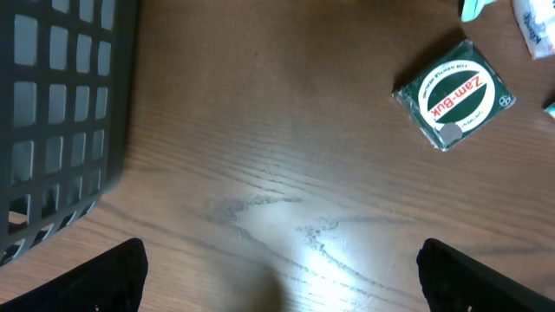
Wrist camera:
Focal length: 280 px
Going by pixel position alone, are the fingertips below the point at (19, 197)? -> Yep
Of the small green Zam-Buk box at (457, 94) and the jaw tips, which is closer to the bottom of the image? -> The jaw tips
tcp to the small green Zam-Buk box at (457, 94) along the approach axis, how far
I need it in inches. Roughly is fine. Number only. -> 6
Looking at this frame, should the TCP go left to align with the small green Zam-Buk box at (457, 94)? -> Nope
